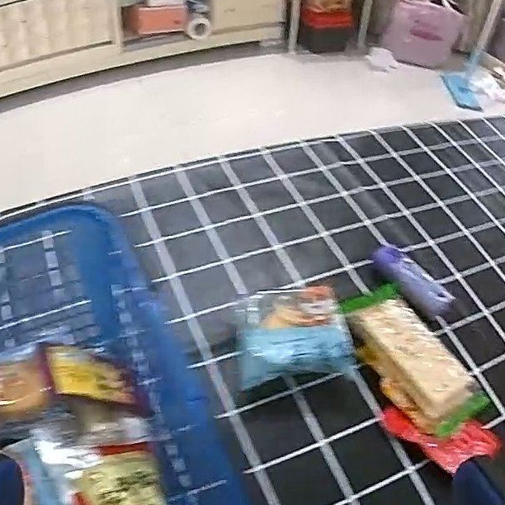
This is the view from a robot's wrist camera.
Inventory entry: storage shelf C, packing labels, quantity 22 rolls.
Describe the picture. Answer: Several packaged snacks and a purple item lie on a dark checked surface beside a blue basket holding more packets, with a pale floor and furniture behind.
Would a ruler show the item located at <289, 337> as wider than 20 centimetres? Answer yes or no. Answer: no
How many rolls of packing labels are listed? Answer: The entry lists 22 rolls of packing labels.
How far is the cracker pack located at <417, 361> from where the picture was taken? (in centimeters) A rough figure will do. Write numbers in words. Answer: thirty-seven centimetres
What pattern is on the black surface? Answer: A grid of white lines
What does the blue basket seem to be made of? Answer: It seems to be made of plastic.
